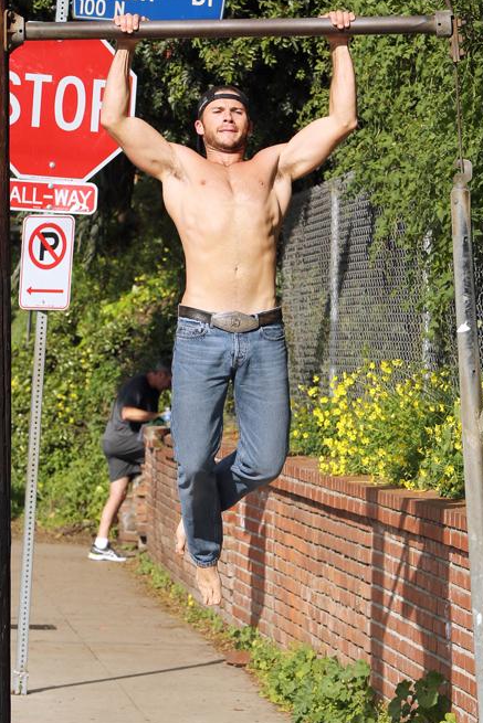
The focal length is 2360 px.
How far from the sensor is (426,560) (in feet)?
35.5

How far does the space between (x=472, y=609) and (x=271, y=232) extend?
179cm

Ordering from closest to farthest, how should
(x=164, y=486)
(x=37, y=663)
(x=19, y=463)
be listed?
1. (x=37, y=663)
2. (x=164, y=486)
3. (x=19, y=463)

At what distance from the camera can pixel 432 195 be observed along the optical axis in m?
13.0

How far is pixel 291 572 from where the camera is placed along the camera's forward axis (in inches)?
588

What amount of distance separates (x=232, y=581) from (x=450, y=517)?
731 cm

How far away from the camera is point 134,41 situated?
9.02 metres

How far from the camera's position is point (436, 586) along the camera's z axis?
417 inches

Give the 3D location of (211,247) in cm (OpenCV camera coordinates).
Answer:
(-12, -45, 945)

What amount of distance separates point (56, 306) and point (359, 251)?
2858mm

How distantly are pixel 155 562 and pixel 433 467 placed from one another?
1145 centimetres

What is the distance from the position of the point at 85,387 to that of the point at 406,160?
15.7 m

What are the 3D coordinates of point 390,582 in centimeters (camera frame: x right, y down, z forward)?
(74, 109, 1167)

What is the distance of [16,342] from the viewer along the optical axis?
31135mm

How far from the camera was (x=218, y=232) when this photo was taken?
9472mm

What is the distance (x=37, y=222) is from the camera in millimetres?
13439

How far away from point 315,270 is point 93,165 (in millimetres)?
3868

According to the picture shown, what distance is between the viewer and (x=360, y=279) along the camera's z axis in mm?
15551

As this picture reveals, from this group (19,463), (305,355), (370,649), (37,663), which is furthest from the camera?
(19,463)

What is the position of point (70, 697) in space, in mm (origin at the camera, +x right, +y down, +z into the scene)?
(-973, 1908, 13381)

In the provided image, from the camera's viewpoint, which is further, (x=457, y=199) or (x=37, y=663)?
(x=37, y=663)

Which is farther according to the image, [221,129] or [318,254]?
[318,254]

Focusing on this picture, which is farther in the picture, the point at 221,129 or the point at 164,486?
the point at 164,486
